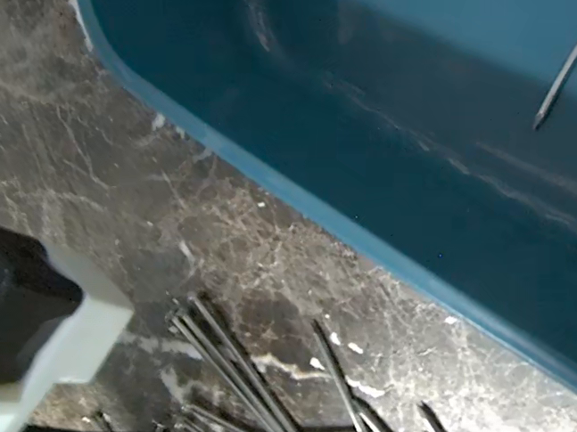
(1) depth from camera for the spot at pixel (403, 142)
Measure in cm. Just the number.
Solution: 20.4
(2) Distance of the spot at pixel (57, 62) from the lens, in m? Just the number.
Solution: 0.332
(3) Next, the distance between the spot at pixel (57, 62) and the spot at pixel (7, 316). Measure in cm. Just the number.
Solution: 18.0
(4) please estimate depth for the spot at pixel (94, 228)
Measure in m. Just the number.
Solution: 0.321
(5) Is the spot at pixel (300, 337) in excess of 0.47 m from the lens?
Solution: No.
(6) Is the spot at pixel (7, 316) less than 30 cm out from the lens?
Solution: Yes.
